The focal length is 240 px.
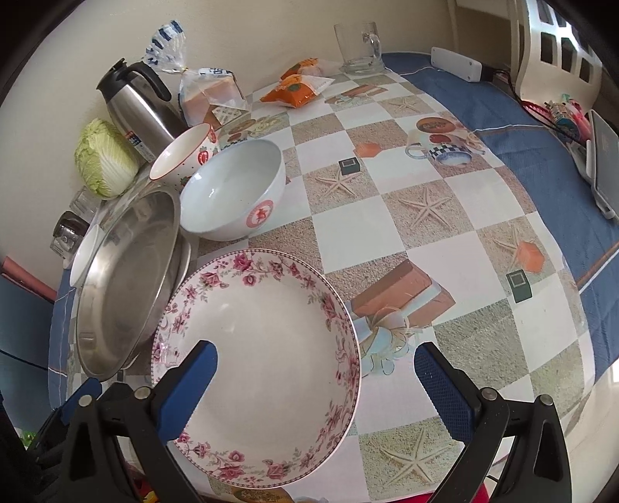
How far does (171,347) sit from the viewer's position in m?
0.180

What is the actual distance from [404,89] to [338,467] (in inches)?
18.35

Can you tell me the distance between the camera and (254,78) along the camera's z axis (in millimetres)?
397

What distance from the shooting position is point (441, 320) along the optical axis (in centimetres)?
14.5

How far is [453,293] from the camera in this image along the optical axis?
0.490ft

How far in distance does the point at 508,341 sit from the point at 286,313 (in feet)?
0.553

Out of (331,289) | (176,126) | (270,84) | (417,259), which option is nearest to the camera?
(331,289)

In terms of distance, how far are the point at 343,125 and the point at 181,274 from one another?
258 mm

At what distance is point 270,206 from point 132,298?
7.49 inches

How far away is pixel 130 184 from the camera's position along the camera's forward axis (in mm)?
428

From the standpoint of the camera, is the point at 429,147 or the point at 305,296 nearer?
the point at 305,296

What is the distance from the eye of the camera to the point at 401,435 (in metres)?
0.120

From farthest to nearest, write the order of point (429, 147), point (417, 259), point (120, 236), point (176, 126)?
point (176, 126)
point (120, 236)
point (429, 147)
point (417, 259)

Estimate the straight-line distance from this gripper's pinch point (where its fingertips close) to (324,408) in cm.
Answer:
5.2

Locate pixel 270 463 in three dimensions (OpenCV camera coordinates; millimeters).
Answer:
(-29, 130, 122)

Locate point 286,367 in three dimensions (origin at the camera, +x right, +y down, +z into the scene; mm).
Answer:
(-20, 67, 158)

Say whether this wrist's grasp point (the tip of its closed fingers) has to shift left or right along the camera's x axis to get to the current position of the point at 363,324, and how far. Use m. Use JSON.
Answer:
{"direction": "right", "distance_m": 0.034}

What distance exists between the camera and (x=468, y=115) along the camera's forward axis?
215 millimetres

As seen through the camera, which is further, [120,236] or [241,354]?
[120,236]

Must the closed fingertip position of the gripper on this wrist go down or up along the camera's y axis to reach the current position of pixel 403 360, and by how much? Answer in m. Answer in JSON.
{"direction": "down", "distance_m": 0.021}

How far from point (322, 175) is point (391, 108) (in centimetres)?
15.9

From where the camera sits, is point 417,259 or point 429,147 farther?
point 429,147

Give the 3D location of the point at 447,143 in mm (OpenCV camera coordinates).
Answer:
(149, -144, 205)

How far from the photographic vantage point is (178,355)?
181 millimetres

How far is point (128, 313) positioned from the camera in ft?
0.663

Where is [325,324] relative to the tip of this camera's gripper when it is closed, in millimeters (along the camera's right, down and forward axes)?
(7, -2, 28)

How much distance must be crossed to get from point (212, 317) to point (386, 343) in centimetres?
14.4
